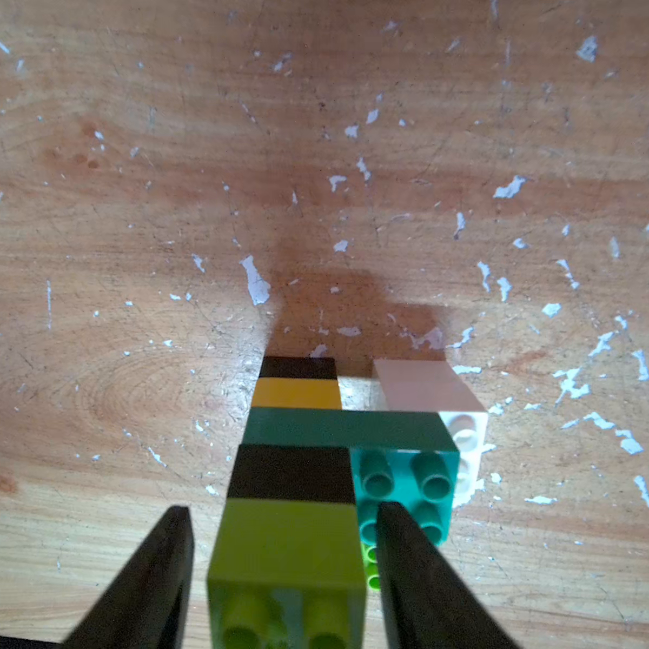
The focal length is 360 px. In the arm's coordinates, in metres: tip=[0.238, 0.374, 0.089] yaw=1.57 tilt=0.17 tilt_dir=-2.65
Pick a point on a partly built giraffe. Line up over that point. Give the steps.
Partly built giraffe: at (293, 477)
Going straight down, the gripper lands at: (286, 523)
Gap right in the image ≈ 0.002 m
Gap up in the image ≈ 0.011 m
Image right, in the arm's axes = (cos(yaw), sin(yaw)) = (cos(1.57), sin(1.57)) = (0.001, 1.000)
Image up, in the arm's axes = (-sin(yaw), cos(yaw)) = (-1.000, 0.001)
Move = gap right × image right + gap up × image up = 0.002 × (0.001, 1.000) + 0.011 × (-1.000, 0.001) = (-0.011, 0.002) m
Goal = tip + move = (0.238, 0.374) + (-0.011, 0.002) = (0.227, 0.376) m
Length of the move = √((-0.011)² + 0.002²) = 0.011 m
Lined up already (within 0.02 m)? 0.011 < 0.02, so yes
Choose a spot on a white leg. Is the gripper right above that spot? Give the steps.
White leg: at (428, 386)
Going straight down, the gripper lands at: (286, 523)
Gap right in the image ≈ 0.050 m
Gap up in the image ≈ 0.011 m
Image right, in the arm's axes = (cos(yaw), sin(yaw)) = (cos(1.57), sin(1.57)) = (0.001, 1.000)
Image up, in the arm's axes = (-sin(yaw), cos(yaw)) = (-1.000, 0.001)
Move = gap right × image right + gap up × image up = 0.050 × (0.001, 1.000) + 0.011 × (-1.000, 0.001) = (-0.011, 0.050) m
Goal = tip + move = (0.238, 0.374) + (-0.011, 0.050) = (0.227, 0.424) m
Length of the move = √((-0.011)² + 0.050²) = 0.051 m
Lined up (within 0.02 m)? 0.051 ≥ 0.02, so no
